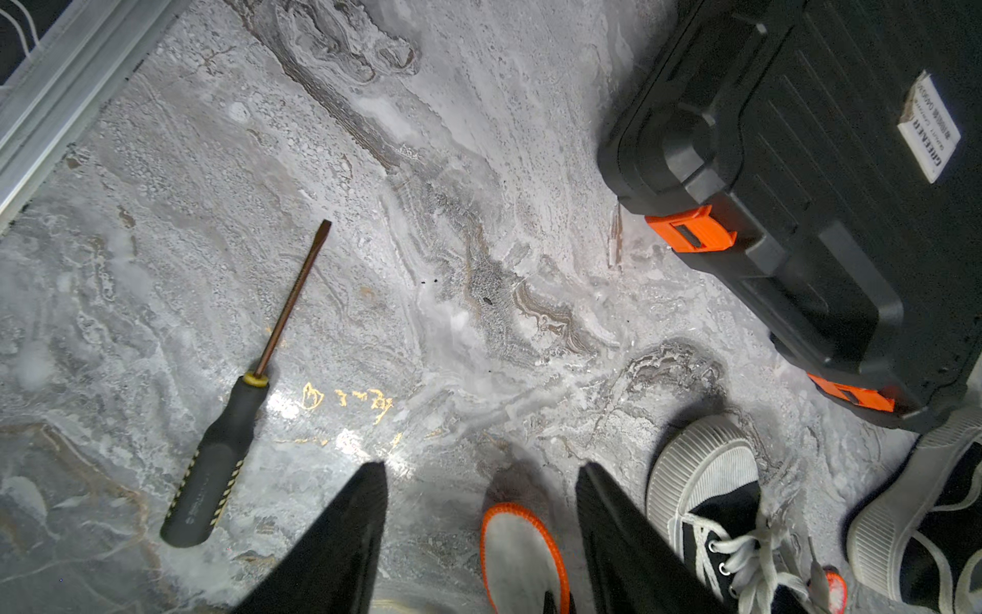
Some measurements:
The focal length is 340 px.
If a wiper moved rightward across the whole photo, which would it pass later, the sneaker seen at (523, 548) or the shoe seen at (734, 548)?
(A) the sneaker (B) the shoe
-> (B) the shoe
Counting pixel columns from the left edge, does the shoe sit in a lower-numbered column than the sneaker?
(A) yes (B) no
-> (B) no
